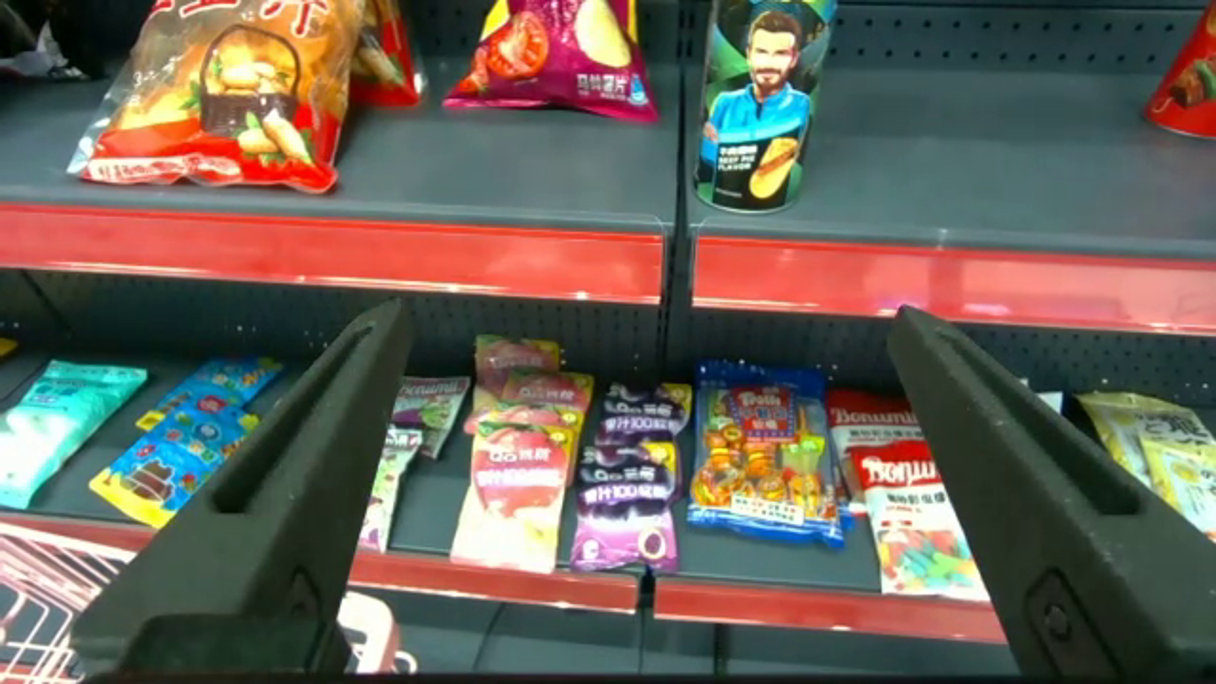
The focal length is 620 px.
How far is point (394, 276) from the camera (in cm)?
37.8
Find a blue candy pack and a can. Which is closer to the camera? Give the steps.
Blue candy pack: at (78, 392), depth ≈ 78.3 cm
Can: at (770, 35), depth ≈ 30.7 cm
Comparison: 30.7 < 78.3
Closer: can
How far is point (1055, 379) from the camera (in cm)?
80.9
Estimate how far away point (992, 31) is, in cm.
53.8
